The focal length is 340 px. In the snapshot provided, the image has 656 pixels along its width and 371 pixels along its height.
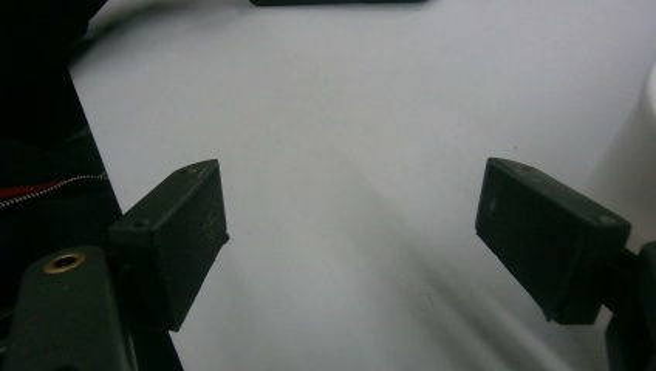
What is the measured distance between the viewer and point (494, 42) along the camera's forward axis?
8.03 inches

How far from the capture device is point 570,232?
7.0cm

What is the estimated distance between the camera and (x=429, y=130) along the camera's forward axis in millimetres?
181

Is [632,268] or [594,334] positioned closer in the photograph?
[632,268]

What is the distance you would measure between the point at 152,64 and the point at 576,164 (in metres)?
0.316

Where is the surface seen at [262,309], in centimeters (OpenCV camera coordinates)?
(-3.0, 5.7, 15.3)

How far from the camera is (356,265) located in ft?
0.501

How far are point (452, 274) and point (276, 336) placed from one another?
0.080 meters

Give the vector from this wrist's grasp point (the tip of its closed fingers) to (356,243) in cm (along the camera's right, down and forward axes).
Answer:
(0.5, 2.1, 4.6)

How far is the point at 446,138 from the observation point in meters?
0.176

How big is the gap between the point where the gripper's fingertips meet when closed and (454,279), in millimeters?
60

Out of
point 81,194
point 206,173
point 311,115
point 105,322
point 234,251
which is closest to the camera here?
point 105,322

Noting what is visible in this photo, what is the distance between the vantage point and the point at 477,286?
0.442 feet

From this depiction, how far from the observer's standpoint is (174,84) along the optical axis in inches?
10.54

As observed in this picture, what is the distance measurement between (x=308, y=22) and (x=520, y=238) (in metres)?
0.239

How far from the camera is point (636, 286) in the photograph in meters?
0.061

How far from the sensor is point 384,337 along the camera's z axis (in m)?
0.134

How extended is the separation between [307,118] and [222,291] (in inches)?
4.39

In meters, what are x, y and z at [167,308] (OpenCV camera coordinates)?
(-0.034, 0.026, 0.070)

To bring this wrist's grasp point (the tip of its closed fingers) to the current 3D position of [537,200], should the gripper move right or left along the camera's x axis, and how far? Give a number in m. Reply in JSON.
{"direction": "right", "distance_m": 0.041}

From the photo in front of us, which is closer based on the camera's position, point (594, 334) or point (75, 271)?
point (75, 271)

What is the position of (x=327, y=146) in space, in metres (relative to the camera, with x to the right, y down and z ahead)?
(0.000, -0.023, 0.194)

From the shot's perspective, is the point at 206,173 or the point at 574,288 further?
the point at 206,173

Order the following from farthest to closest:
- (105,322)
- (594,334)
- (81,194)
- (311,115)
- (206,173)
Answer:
(81,194), (311,115), (594,334), (206,173), (105,322)

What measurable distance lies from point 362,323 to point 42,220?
8.71 inches

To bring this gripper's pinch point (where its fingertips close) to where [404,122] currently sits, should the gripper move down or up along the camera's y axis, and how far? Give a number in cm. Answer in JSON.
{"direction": "up", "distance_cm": 4.1}

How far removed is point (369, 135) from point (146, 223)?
141mm
